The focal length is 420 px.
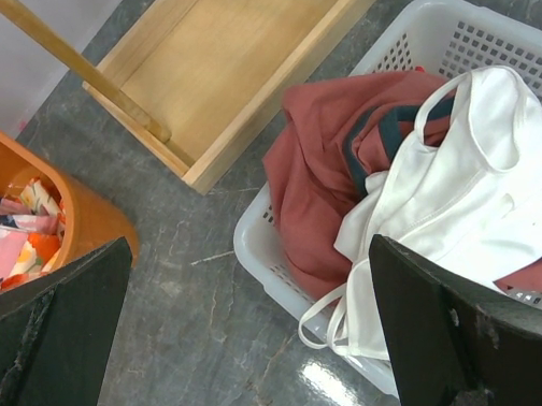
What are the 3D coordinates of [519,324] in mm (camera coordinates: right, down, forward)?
(43, 21, 75)

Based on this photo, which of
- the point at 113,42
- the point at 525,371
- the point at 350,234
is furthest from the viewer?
the point at 113,42

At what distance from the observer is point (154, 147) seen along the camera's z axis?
1.714ft

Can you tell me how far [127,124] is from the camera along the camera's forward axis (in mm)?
534

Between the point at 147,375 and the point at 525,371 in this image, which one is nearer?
the point at 525,371

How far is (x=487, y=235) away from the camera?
0.318m

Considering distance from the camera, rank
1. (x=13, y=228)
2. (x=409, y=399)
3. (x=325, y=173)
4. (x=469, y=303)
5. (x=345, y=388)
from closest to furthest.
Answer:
(x=469, y=303)
(x=409, y=399)
(x=325, y=173)
(x=345, y=388)
(x=13, y=228)

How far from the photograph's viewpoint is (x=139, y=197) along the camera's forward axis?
0.575 metres

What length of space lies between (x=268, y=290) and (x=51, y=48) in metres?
0.293

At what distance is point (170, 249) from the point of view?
547mm

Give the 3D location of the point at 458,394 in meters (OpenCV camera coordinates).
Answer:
(0.038, 0.039, 0.088)

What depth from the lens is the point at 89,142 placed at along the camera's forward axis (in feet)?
2.015

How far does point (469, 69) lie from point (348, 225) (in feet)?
0.804

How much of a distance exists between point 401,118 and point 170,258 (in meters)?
0.334

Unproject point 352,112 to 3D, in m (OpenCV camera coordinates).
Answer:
(0.077, -0.087, 0.405)

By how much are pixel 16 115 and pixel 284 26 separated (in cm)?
44.0

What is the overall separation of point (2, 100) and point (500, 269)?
68.1cm

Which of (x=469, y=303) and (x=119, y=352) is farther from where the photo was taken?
(x=119, y=352)

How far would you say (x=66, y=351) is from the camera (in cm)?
9.9

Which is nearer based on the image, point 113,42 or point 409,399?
point 409,399

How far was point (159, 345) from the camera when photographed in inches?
20.53

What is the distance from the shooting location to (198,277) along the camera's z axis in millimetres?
530

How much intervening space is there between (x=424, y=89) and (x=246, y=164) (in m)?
0.241
